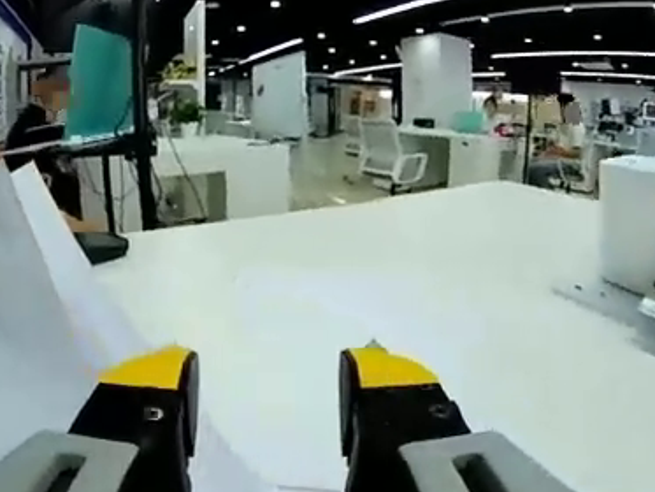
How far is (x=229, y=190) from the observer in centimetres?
196.9

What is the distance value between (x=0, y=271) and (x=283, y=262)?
0.32 m

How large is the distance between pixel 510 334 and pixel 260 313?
0.23 m

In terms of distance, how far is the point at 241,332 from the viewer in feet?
1.01

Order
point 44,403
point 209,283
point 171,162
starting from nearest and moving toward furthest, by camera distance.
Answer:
point 44,403 < point 209,283 < point 171,162

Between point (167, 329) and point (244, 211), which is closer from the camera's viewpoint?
point (167, 329)

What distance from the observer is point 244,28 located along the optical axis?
4.40m

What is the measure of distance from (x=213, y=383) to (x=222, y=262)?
226 mm

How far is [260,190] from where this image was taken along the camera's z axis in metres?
2.05

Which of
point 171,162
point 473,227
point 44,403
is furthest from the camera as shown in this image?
point 171,162

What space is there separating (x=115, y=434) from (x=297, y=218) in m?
0.58

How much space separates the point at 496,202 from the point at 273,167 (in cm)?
148.3

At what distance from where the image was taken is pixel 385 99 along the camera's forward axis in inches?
202.19

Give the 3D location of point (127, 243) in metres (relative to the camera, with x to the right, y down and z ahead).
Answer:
(-0.261, 0.004, 0.438)

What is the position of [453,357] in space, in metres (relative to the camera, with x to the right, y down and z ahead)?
(0.103, 0.091, 0.277)

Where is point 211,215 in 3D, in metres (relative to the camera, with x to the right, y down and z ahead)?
(-0.697, -0.178, 2.151)

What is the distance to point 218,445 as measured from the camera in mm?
189

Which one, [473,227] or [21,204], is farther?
[473,227]

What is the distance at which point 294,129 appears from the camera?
243.4 centimetres

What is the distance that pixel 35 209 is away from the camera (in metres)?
0.20

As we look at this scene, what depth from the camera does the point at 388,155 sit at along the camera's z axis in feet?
10.93

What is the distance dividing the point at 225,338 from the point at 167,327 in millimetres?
55

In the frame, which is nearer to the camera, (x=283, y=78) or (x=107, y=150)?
(x=107, y=150)
